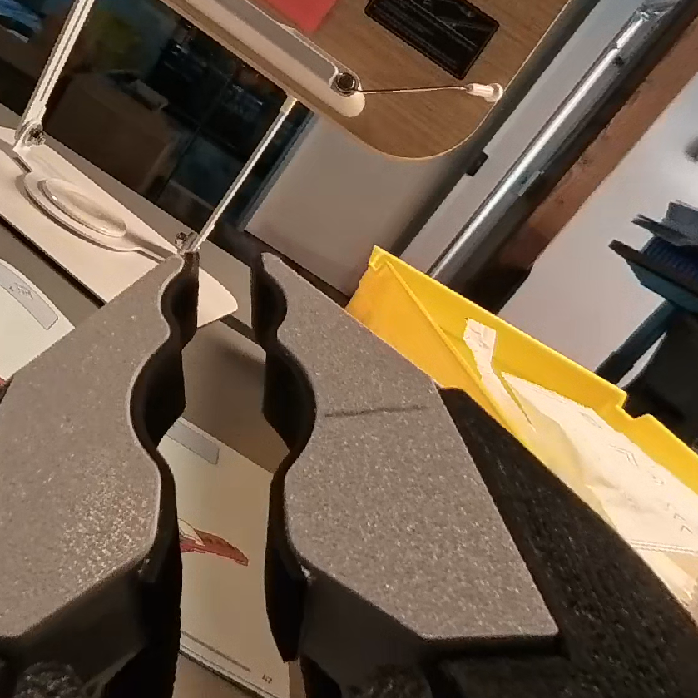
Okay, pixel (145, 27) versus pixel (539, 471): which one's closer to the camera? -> pixel (539, 471)
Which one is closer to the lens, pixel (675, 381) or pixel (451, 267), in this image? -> pixel (675, 381)
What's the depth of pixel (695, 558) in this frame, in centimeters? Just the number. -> 30
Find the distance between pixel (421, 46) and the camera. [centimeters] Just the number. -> 39
